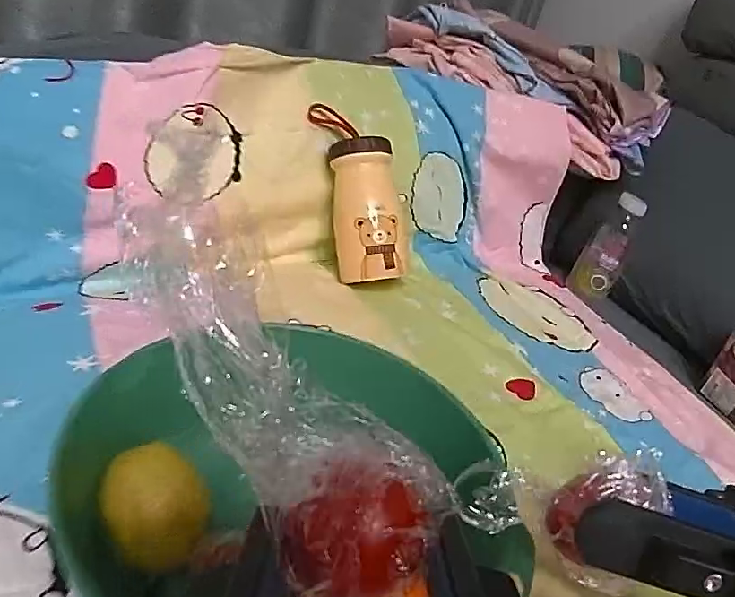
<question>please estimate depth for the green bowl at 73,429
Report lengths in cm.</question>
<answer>21.1 centimeters</answer>
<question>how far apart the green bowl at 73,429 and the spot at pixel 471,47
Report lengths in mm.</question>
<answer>693 millimeters</answer>
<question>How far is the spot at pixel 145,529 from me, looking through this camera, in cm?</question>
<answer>21.5 centimeters</answer>
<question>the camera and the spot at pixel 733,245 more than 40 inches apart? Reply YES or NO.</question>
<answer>NO</answer>
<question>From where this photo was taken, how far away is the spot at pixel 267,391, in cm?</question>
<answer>10.9 centimeters</answer>
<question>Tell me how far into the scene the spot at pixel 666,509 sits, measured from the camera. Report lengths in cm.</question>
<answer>13.6 centimeters</answer>
